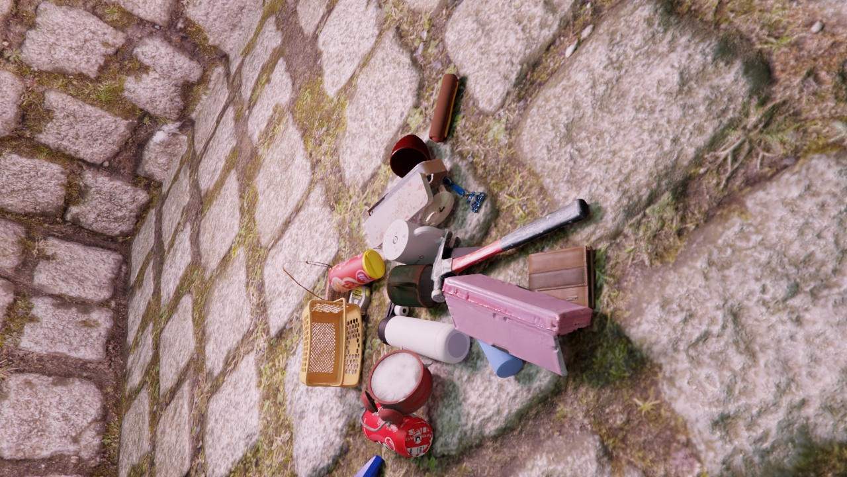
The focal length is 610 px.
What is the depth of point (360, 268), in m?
1.34
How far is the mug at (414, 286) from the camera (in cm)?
116.6
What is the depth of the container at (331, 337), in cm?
132.3
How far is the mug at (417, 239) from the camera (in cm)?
120.5
